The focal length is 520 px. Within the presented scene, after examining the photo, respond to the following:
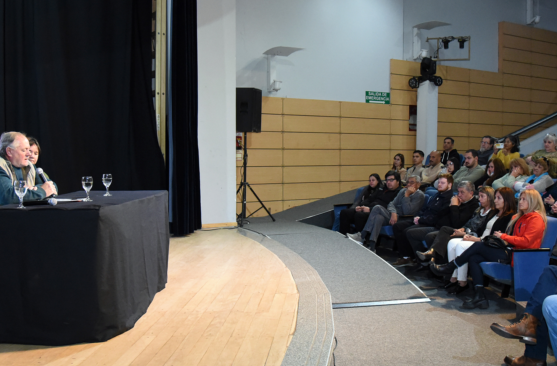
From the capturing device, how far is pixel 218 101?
6315 millimetres

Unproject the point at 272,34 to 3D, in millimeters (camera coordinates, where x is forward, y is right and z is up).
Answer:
(8171, -73, 2264)

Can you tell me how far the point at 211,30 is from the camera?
6262mm

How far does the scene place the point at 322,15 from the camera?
28.1ft

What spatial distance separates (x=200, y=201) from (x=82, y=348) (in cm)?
369

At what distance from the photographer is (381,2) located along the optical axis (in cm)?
909

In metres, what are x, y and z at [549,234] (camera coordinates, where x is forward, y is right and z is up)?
(3.62, 1.96, -0.37)

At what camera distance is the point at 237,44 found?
7.97 meters

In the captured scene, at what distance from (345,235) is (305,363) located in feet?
13.8

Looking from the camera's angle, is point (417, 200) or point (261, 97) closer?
point (417, 200)

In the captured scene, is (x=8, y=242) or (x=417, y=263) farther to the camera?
(x=417, y=263)

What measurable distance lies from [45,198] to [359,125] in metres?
6.80

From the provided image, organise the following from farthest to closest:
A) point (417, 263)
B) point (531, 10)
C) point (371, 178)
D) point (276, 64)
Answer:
point (531, 10)
point (276, 64)
point (371, 178)
point (417, 263)

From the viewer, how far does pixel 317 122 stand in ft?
28.3

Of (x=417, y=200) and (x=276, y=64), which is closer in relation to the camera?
(x=417, y=200)

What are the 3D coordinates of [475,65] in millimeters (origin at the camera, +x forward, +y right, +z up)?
(10094, 3880, 2301)

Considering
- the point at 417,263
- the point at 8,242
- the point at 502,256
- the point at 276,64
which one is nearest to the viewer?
the point at 8,242

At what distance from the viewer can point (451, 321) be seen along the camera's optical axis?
133 inches

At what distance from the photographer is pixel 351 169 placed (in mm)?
8973

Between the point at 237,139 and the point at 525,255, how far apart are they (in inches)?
204

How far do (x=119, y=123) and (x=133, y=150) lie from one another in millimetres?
317

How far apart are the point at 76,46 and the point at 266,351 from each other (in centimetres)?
388

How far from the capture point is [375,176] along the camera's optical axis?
6.64 m
